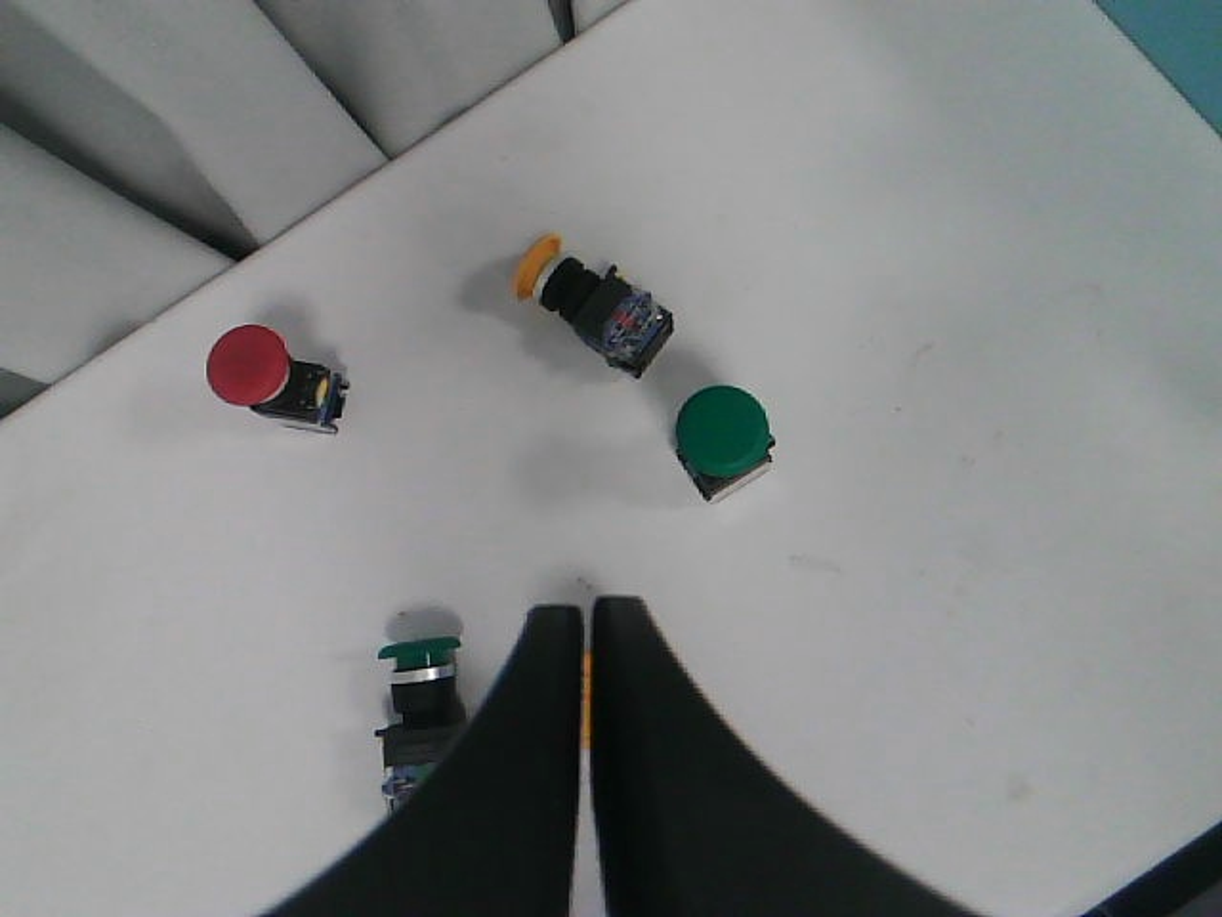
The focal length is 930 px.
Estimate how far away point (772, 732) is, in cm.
42.8
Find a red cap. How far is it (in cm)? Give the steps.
Pixel: (249, 362)
Edge pixels: (207, 365), (289, 365)
Apparent size = 289 - 207 = 82 px
True size ≈ 3.8 cm
Distance from the camera = focal length * true size / apparent size = 930 * 3.8 / 82 = 43.1 cm
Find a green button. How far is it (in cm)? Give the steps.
Pixel: (722, 438)
Edge pixels: (676, 431), (768, 431)
Apparent size = 768 - 676 = 92 px
True size ≈ 3.7 cm
Distance from the camera = focal length * true size / apparent size = 930 * 3.7 / 92 = 37.4 cm
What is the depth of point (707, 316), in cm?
47.8
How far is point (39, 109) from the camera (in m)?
0.389
